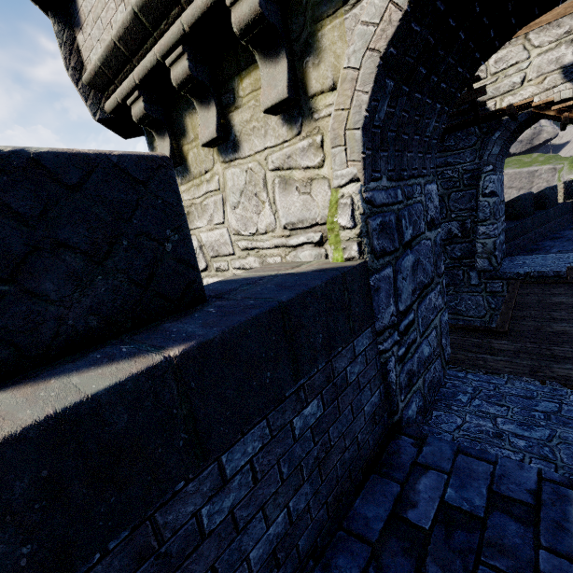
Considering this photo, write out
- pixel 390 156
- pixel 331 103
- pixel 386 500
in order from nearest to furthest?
pixel 386 500
pixel 331 103
pixel 390 156

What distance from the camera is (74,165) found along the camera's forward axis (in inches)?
58.8

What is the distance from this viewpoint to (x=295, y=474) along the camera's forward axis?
181cm

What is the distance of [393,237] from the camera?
2.85 meters

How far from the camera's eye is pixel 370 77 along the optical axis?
2152 mm

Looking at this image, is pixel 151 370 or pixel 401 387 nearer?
pixel 151 370

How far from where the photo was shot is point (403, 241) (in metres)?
3.05

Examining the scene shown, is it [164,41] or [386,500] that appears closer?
[386,500]

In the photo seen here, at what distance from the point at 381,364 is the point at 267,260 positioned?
165cm

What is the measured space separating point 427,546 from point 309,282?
1.84 m

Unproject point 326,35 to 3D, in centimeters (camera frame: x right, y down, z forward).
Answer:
(31, -196, 234)

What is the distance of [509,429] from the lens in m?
3.20

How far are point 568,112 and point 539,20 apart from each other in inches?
102

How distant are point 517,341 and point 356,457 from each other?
4.10m

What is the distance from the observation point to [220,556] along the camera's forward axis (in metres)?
1.40

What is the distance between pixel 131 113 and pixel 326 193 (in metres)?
3.21

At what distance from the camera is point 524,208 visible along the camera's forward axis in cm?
1144

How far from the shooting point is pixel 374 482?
2.38m

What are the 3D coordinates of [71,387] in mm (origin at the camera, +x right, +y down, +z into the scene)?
(-777, 366, 1080)

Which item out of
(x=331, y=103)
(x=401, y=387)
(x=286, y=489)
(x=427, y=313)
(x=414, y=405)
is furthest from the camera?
(x=427, y=313)

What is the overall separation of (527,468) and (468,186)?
8.46 metres

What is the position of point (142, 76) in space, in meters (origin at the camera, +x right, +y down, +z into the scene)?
(-1.61, -2.34, 3.34)

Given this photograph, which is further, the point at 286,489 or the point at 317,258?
the point at 317,258
